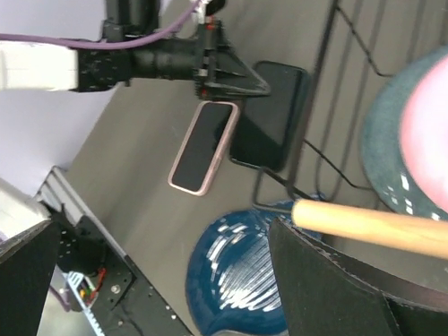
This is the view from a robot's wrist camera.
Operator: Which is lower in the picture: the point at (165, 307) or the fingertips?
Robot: The point at (165, 307) is lower in the picture.
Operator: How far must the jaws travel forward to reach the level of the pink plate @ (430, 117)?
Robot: Roughly 16.3 cm ahead of the tips.
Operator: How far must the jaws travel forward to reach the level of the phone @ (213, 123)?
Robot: Roughly 33.9 cm ahead of the tips.
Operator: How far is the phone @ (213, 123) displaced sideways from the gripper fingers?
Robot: Estimate: 6.9 cm to the right.
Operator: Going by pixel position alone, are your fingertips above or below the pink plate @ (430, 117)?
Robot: In the picture, the fingertips are below the pink plate @ (430, 117).
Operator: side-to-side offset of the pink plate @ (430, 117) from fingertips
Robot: Something like 23.7 cm to the right.
